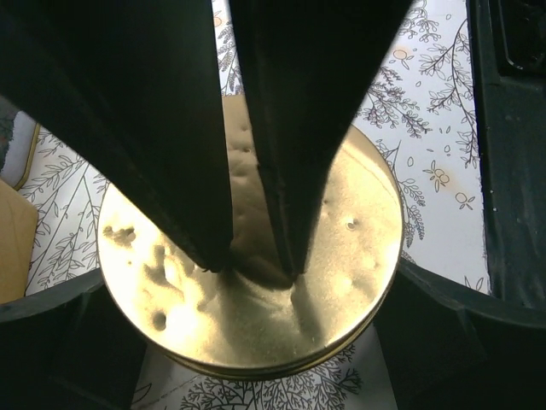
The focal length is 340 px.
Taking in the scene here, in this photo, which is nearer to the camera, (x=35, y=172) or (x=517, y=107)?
(x=35, y=172)

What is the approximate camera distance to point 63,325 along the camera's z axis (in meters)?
0.075

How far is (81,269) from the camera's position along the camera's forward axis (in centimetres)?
15.1

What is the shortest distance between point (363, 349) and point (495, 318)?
79 millimetres

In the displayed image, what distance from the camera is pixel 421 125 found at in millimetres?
188

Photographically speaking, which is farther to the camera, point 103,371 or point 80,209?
point 80,209

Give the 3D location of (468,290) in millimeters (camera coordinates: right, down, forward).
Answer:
(55, 22, 90)

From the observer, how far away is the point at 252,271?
0.272ft

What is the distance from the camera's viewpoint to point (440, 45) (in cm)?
21.9

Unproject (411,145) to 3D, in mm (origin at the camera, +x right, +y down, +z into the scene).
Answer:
(79, -34, 182)

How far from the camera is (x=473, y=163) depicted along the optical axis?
0.579 ft

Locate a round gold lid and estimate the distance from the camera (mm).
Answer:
(341, 283), 81 mm

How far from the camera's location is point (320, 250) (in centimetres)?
8.5

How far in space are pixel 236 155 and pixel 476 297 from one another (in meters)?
0.074

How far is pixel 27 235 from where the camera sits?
154 millimetres

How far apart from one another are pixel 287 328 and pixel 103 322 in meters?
0.053

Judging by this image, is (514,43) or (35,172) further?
(514,43)

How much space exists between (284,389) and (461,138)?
0.519 feet
